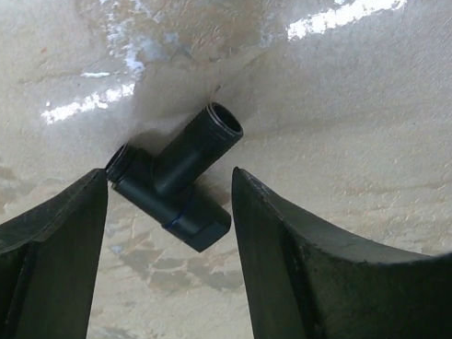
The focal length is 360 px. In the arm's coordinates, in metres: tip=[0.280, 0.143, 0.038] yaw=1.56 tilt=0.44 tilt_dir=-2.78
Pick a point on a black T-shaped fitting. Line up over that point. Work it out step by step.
Black T-shaped fitting: at (179, 169)
Spot straight below the gripper: (172, 164)
Error right in the picture ≈ 0.003 m
Error up in the picture ≈ -0.002 m
Picture right, in the arm's axes = (cos(yaw), sin(yaw)) = (cos(1.56), sin(1.56)) = (0.011, 1.000)
Picture up, in the arm's axes = (-sin(yaw), cos(yaw)) = (-1.000, 0.011)
Move = error right × picture right + error up × picture up = 0.003 × (0.011, 1.000) + (-0.002) × (-1.000, 0.011) = (0.002, 0.003) m
New position = tip + move = (0.280, 0.143) + (0.002, 0.003) = (0.282, 0.146) m
Distance to move = √(0.002² + 0.003²) = 0.004 m
Already lined up (within 0.02 m)? 0.004 < 0.02, so yes
